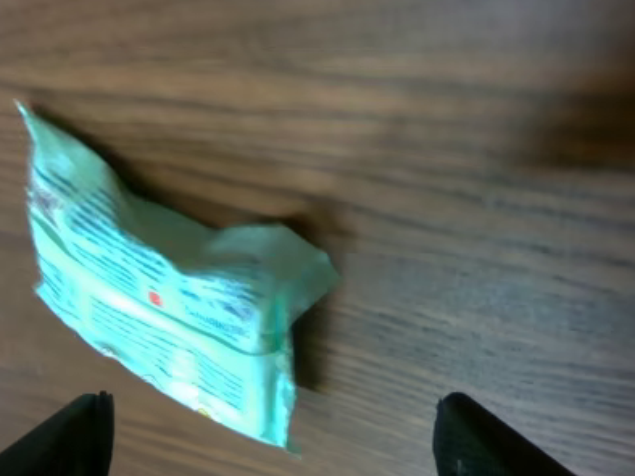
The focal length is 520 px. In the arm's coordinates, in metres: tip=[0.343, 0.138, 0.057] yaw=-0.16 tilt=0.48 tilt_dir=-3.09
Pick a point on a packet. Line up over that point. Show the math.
Packet: pixel (184, 296)
Going straight down, the gripper lands at: (380, 251)
Gap right in the picture ≈ -0.045 m
Gap up in the picture ≈ -0.009 m
Picture right, in the arm's axes = (cos(yaw), sin(yaw)) = (cos(-0.16), sin(-0.16)) = (0.987, -0.159)
Picture up, in the arm's axes = (-sin(yaw), cos(yaw)) = (0.159, 0.987)
Move = gap right * picture right + gap up * picture up = -0.045 * (0.987, -0.159) + (-0.009) * (0.159, 0.987) = (-0.046, -0.002) m
Target = tip + move = (0.343, 0.138) + (-0.046, -0.002) = (0.297, 0.136) m
Length of the move = sqrt((-0.046)^2 + (-0.002)^2) = 0.046 m
Lined up already (within 0.02 m)? 0.046 >= 0.02, so no
